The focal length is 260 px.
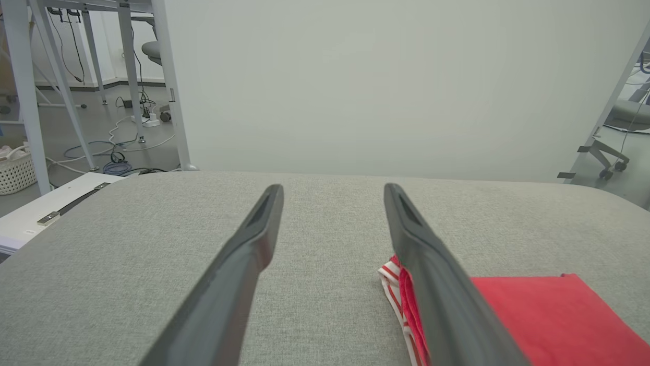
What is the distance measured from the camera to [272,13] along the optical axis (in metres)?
0.536

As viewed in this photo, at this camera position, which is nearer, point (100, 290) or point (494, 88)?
point (100, 290)

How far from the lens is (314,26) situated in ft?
1.809

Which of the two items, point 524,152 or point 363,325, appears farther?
point 524,152

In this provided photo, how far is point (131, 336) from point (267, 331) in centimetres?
11.3

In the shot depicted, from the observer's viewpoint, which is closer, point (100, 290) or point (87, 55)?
point (100, 290)

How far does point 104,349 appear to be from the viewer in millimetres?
195

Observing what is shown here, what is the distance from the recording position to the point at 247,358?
0.200 meters

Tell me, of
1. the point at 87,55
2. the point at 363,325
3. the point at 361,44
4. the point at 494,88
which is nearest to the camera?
the point at 363,325

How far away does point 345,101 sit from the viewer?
641 mm

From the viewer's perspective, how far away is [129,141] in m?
1.410

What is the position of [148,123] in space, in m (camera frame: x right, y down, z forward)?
(-1.170, -0.395, 1.634)

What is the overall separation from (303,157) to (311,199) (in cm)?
34.6

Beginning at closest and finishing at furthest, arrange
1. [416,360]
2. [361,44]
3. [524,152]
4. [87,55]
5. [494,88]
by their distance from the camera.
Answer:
[416,360], [361,44], [494,88], [524,152], [87,55]

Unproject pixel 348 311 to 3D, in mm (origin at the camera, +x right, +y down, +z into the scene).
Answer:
(21, 119, 238)

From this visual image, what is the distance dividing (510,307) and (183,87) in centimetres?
73.0

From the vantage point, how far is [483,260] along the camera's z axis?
30.3cm

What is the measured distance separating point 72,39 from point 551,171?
335.3 cm

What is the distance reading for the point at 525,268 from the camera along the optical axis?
29.8cm

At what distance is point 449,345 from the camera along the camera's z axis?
5.5 centimetres

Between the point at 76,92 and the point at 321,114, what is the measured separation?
2.860m

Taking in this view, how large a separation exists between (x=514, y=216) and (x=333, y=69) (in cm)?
47.4

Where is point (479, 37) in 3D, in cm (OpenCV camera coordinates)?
(35.9, -33.8, 57.2)
